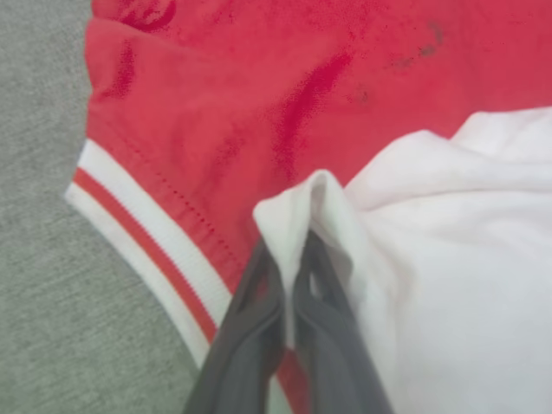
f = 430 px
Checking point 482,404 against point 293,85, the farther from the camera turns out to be point 293,85.
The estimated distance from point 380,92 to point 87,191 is 9 cm.
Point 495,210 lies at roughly 11 cm from the camera.
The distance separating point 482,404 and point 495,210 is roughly 5 cm.
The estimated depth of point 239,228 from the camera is 11 cm.
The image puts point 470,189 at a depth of 11 cm.
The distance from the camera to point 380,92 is 13 cm.
